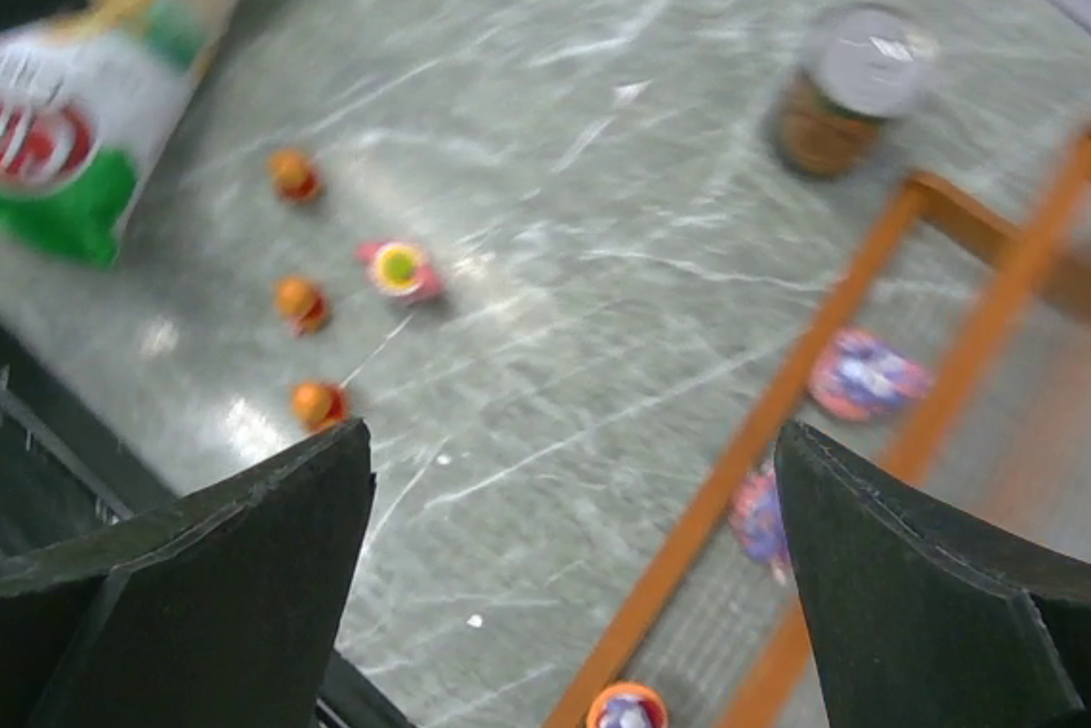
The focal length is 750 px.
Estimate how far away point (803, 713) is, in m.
0.489
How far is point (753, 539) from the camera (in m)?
0.458
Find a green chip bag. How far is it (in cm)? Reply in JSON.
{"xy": [81, 96], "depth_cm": 44.5}
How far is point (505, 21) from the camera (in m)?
0.554
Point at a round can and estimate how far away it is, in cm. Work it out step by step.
Position in the image: (866, 62)
Edge pixels: (818, 175), (889, 10)
Size in the image = √((889 - 818)² + (175 - 10)²) = 180 px
Real size ≈ 11.3 cm
Distance = focal length · real size / size in the image = 750 · 11.3 / 180 = 47.1 cm
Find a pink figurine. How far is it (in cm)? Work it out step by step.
Position in the image: (400, 268)
Edge pixels: (376, 285), (425, 255)
Size in the image = √((425 - 376)² + (285 - 255)²) = 57 px
Real size ≈ 3.5 cm
Distance = focal length · real size / size in the image = 750 · 3.5 / 57 = 46.1 cm
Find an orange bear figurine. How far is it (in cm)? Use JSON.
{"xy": [302, 302], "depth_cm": 47.5}
